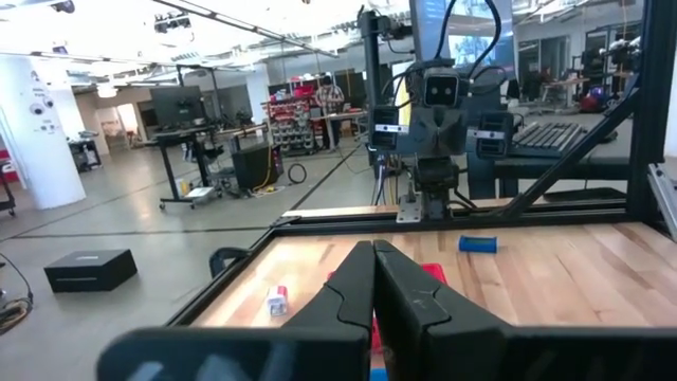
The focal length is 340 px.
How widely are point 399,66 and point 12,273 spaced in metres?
3.664

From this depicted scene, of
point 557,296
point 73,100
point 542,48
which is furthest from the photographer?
point 73,100

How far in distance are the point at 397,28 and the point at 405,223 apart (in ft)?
2.353

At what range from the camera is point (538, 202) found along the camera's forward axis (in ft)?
2.399

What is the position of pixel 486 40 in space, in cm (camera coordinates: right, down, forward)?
(50.2, -53.2, 118.3)

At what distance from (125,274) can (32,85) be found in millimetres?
3450

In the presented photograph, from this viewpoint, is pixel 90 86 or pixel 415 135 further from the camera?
pixel 90 86

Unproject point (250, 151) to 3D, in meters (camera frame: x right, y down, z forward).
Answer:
(-1.154, -0.527, 4.324)

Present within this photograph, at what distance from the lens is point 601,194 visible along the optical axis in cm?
73.8

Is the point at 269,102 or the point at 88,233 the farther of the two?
the point at 269,102

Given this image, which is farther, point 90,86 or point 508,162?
point 90,86

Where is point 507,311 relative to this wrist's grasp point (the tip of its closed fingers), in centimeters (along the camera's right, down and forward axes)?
(20.0, 13.1, 32.2)

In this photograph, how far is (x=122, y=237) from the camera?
11.301ft

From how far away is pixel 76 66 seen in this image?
487.6 cm

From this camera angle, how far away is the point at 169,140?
3566 mm

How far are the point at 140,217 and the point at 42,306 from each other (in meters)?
1.772

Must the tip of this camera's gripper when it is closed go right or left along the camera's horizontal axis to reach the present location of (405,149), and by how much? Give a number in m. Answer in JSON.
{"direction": "right", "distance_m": 0.081}

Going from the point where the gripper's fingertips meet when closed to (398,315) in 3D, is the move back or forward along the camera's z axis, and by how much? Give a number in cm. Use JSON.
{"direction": "back", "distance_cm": 3.5}

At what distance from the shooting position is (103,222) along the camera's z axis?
4005mm

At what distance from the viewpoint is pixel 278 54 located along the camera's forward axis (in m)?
5.155

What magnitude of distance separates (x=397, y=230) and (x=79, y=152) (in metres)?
6.051

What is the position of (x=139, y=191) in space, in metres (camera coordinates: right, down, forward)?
(-3.086, -0.041, 5.186)

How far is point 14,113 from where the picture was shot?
4.171 metres

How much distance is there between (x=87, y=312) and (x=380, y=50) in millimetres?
2403

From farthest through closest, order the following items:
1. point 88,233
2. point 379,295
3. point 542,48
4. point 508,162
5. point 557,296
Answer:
point 542,48 > point 88,233 > point 508,162 > point 557,296 > point 379,295

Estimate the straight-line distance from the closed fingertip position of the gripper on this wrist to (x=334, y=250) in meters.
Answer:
0.575

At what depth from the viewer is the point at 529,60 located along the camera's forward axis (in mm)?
4657
